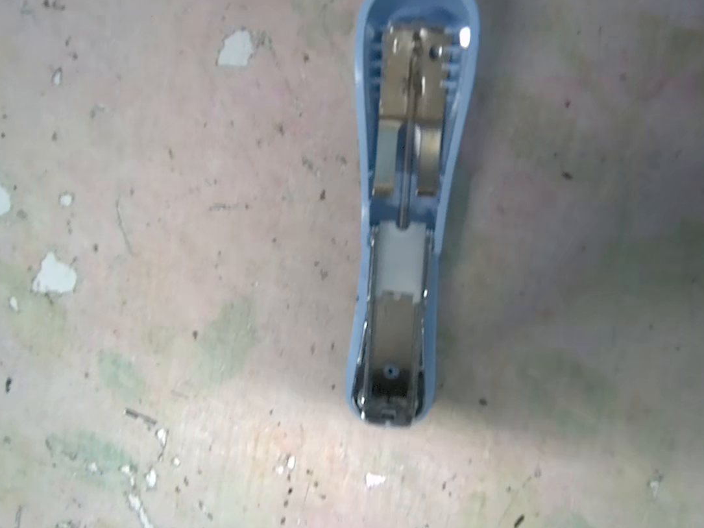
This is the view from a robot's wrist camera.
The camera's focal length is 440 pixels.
The z-distance from the camera to pixel (x=358, y=492) is 0.15 meters.
The picture puts pixel (x=555, y=263) at a depth of 0.13 meters.
In this image, the depth of pixel (x=361, y=263) is roughly 0.13 meters.
From the lens, pixel (x=575, y=195) is about 0.13 meters away.
The distance between the lens and pixel (x=431, y=176) is 0.12 meters.
The camera is separated from pixel (x=691, y=241) by 0.13 meters.
A string stretched from pixel (x=358, y=492) to pixel (x=361, y=263) would measure 0.08 meters.
Looking through the camera, pixel (x=483, y=135) is about 0.14 meters away.
